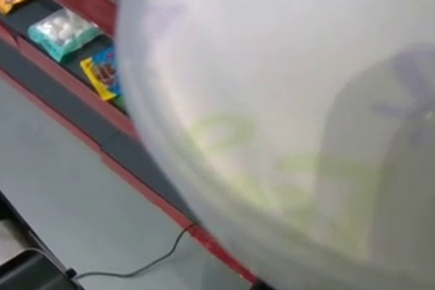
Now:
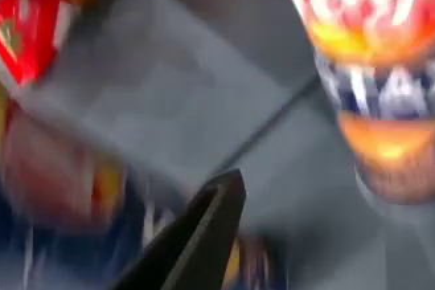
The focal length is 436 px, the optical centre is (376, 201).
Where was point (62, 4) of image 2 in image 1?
out of view
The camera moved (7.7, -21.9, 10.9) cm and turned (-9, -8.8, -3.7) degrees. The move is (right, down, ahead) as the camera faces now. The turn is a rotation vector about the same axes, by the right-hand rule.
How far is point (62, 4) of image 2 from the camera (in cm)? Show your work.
Match in image 1: out of view, so can't triangulate
Estimated depth: about 31.5 cm
